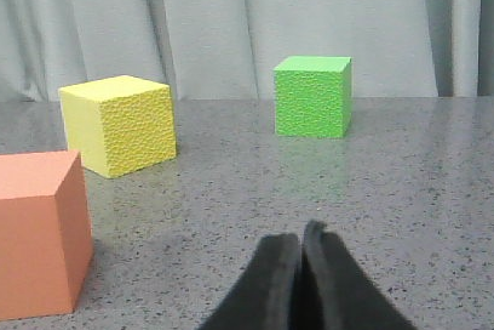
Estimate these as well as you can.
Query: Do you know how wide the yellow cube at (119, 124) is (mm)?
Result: Approximately 86 millimeters
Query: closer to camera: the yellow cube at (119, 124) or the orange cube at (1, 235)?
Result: The orange cube
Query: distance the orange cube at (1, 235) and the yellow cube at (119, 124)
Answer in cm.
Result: Approximately 17.9 centimeters
